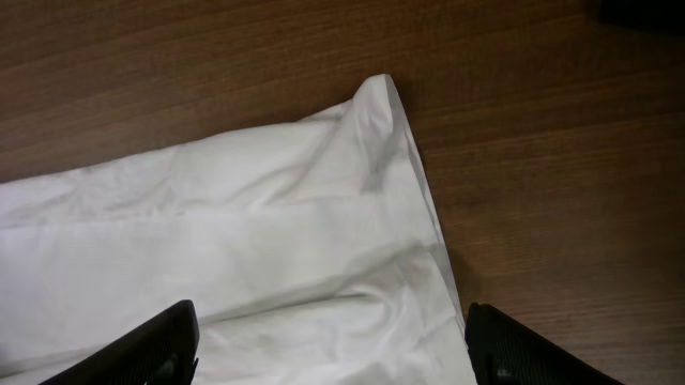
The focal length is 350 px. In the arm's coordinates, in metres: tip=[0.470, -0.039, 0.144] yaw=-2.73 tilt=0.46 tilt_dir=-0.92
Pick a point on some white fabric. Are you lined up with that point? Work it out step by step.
White fabric: pixel (268, 222)
Spot straight below the gripper: (366, 244)
Error right in the image ≈ -0.072 m
Error up in the image ≈ 0.015 m
Image right, in the arm's axes = (cos(yaw), sin(yaw)) = (cos(-2.73), sin(-2.73)) = (-0.916, -0.400)
Image up, in the arm's axes = (-sin(yaw), cos(yaw)) = (0.400, -0.916)
Move = error right * image right + error up * image up = -0.072 * (-0.916, -0.400) + 0.015 * (0.400, -0.916) = (0.072, 0.015) m
Goal = tip + move = (0.470, -0.039) + (0.072, 0.015) = (0.542, -0.024) m
Distance to move = sqrt(0.072^2 + 0.015^2) = 0.074 m
Lined up (within 0.02 m)? 0.074 >= 0.02, so no
